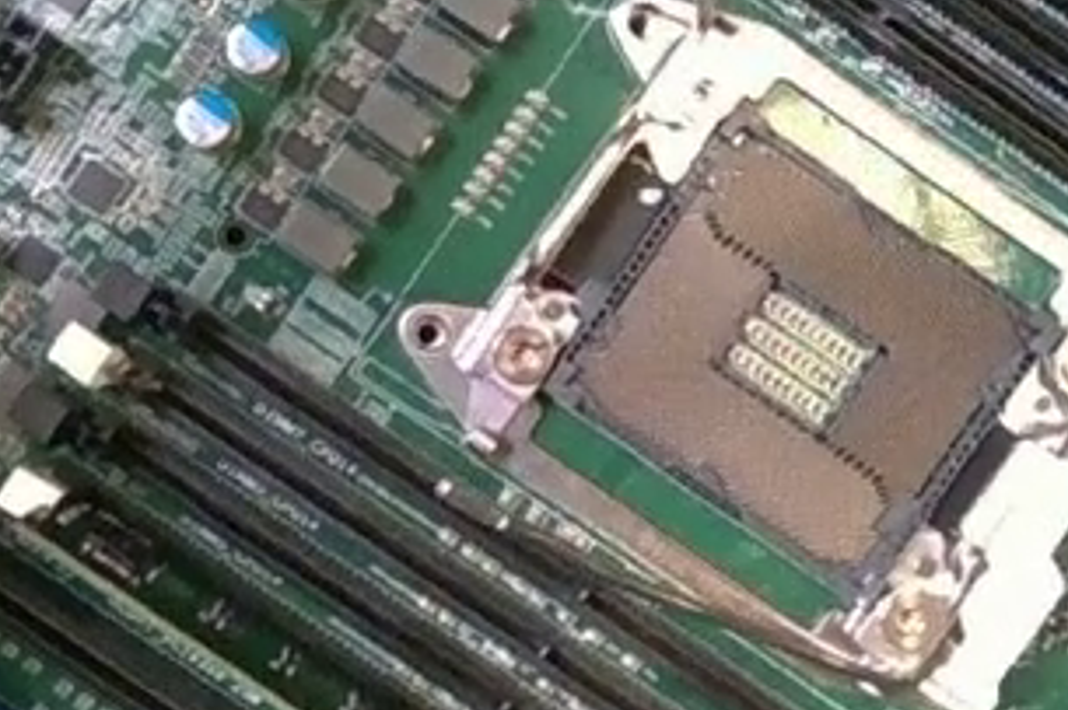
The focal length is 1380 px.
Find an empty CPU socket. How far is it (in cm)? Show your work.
Location: (796, 348)
Edges: (627, 235), (959, 468)
Span in the image = √((959 − 627)² + (468 − 235)²) = 406 px
True span ≈ 6.1 cm
Depth = focal length × true span / span in the image = 1380 × 6.1 / 406 = 20.7 cm
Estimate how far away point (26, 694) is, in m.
0.212
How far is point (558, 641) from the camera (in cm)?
20.5
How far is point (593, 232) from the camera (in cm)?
20.7
